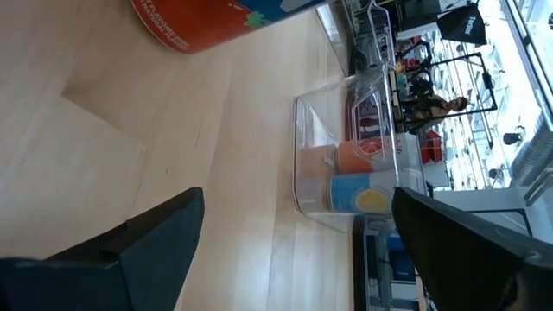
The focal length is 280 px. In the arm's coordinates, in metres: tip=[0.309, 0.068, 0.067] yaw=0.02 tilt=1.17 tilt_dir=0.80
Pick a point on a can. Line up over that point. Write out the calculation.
Can: at (193, 24)
Where the gripper would land: (161, 218)
Gap right in the picture: about -0.023 m, ignoring height (the point only appears right of the landing spot because of the viewpoint)
Gap up in the picture: about 0.094 m
Picture right, in the arm's axes = (cos(yaw), sin(yaw)) = (cos(0.02), sin(0.02)) = (1.000, 0.020)
Picture up, in the arm's axes = (-sin(yaw), cos(yaw)) = (-0.020, 1.000)
Move = gap right * picture right + gap up * picture up = -0.023 * (1.000, 0.020) + 0.094 * (-0.020, 1.000) = (-0.025, 0.094) m
Goal = tip + move = (0.309, 0.068) + (-0.025, 0.094) = (0.284, 0.162) m
Distance to move = sqrt((-0.025)^2 + 0.094^2) = 0.097 m
Lined up before moving (within 0.02 m)? 0.097 >= 0.02, so no
